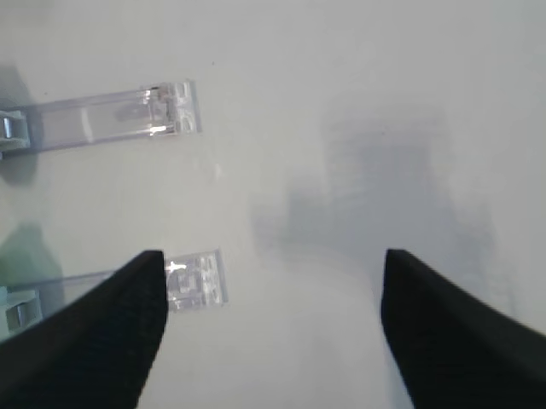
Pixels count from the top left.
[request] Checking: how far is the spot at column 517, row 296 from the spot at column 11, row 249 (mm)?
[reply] 360 millimeters
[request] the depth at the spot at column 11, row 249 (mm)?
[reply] 295 millimeters
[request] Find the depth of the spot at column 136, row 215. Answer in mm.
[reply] 296 millimeters
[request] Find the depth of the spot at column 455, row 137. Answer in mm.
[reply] 299 millimeters
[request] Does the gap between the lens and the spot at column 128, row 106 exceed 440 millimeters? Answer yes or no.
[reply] no
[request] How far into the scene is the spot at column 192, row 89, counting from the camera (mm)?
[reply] 296 millimeters
